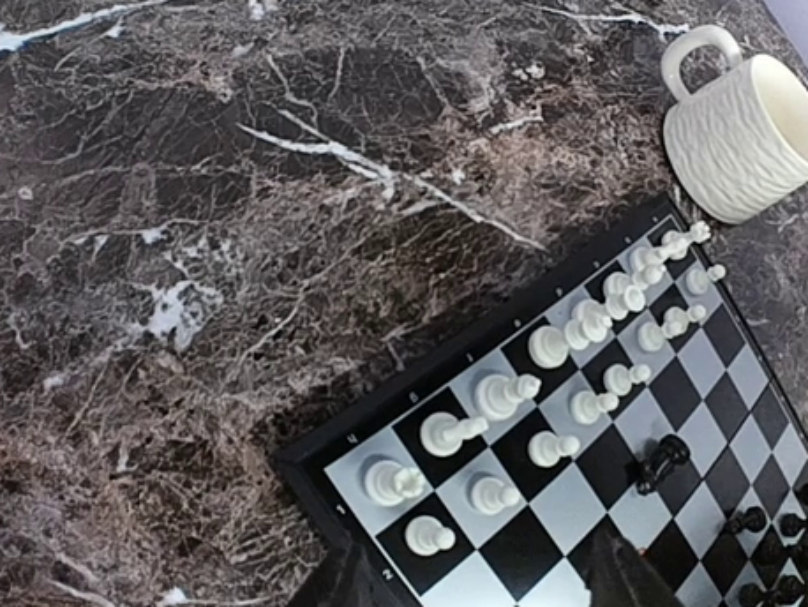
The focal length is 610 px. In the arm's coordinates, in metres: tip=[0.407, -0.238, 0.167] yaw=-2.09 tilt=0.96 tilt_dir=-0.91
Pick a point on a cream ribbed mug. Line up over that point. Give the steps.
Cream ribbed mug: pixel (743, 140)
Where the gripper would land: (295, 537)
Error right in the picture ≈ 0.241 m
Error up in the picture ≈ 0.221 m
Picture right, in the arm's axes = (cos(yaw), sin(yaw)) = (cos(-2.09), sin(-2.09)) = (-0.496, -0.868)
Picture up, in the arm's axes = (-sin(yaw), cos(yaw)) = (0.868, -0.496)
Move = error right × picture right + error up × picture up = 0.241 × (-0.496, -0.868) + 0.221 × (0.868, -0.496) = (0.072, -0.319) m
New position = tip + move = (0.407, -0.238) + (0.072, -0.319) = (0.479, -0.557) m
Distance to move = √(0.072² + (-0.319)²) = 0.327 m
Lined up before the move (within 0.02 m)? 0.327 ≥ 0.02, so no
